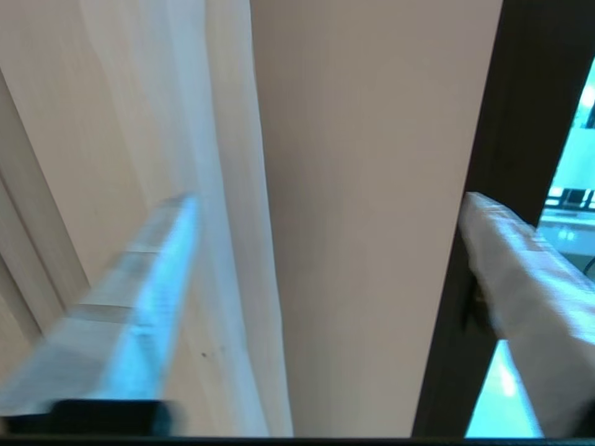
So how far away from us is pixel (483, 330) in this picture?
51.4 cm.
What's the depth of pixel (551, 119) in this frame?
38.1 cm.
Does pixel (477, 338) lie farther from the camera than pixel (475, 184)? Return a boolean.
True
What's the additional depth of pixel (470, 339) compared with pixel (552, 144)?
12.9 cm.
Please give distance of pixel (551, 119) from pixel (483, 330).
27.1 cm.
